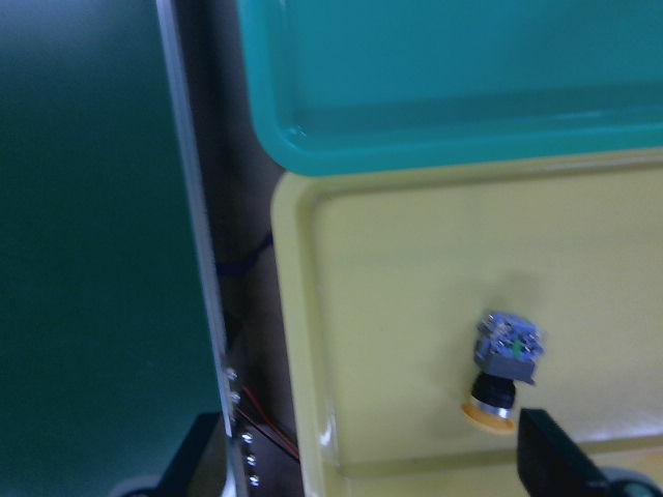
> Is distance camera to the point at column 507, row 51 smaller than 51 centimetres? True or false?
true
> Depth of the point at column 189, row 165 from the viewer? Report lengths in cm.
24.4 centimetres
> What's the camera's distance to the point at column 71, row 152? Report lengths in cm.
23.5 centimetres
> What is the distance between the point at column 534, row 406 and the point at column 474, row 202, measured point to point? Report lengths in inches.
6.2 inches
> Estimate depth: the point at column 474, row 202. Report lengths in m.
0.317 metres
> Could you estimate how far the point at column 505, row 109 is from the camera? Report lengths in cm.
30.6 centimetres
